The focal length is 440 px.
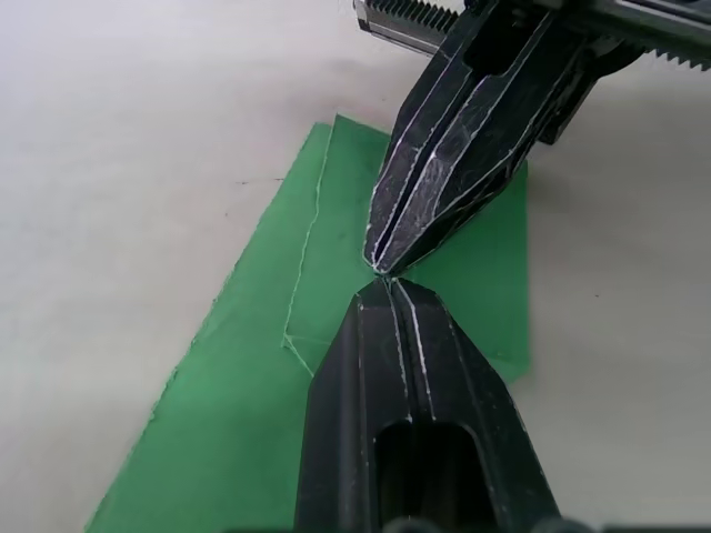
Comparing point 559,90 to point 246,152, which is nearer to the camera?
point 559,90

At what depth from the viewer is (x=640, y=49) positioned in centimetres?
10.2

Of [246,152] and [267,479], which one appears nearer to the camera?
[267,479]

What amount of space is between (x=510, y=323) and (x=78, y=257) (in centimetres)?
11.3

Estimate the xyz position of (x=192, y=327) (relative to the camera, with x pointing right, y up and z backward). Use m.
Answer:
(-0.038, -0.014, -0.100)

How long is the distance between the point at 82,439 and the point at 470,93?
110 millimetres

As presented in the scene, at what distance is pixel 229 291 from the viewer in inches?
4.04

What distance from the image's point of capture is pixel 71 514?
3.07 inches

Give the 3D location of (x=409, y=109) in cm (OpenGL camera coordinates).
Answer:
(1.3, 3.7, -10.2)

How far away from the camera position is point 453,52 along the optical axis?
10.2 centimetres

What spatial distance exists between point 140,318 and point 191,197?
41 millimetres

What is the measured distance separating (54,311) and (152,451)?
1.84 inches

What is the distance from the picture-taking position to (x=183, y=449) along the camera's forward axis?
0.270ft

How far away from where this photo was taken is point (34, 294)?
0.347 ft

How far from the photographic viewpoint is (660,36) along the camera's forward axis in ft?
0.300

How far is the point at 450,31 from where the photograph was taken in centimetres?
10.4

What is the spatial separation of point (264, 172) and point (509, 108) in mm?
71

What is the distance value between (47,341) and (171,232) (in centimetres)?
3.9

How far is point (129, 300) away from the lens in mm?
107

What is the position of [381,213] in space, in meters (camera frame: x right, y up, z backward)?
(0.006, 0.012, -0.101)
